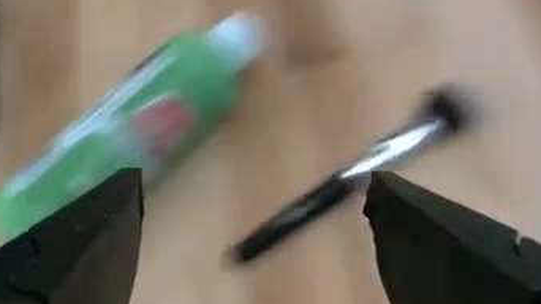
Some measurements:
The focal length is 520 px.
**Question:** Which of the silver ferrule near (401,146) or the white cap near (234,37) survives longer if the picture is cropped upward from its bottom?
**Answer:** the white cap

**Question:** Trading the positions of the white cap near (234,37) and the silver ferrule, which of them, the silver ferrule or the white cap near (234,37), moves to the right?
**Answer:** the white cap

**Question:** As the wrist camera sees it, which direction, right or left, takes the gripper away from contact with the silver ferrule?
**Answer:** left

